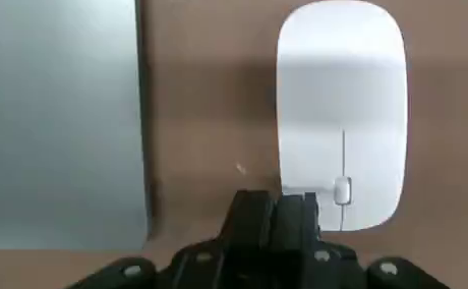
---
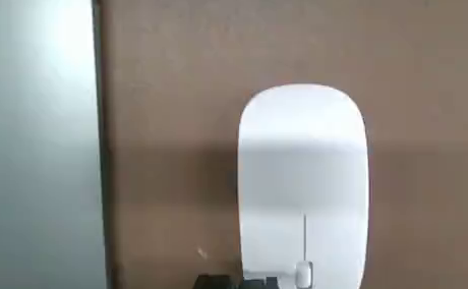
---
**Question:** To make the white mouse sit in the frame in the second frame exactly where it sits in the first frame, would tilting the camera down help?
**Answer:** yes

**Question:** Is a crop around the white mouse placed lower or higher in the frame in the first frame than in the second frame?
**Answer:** higher

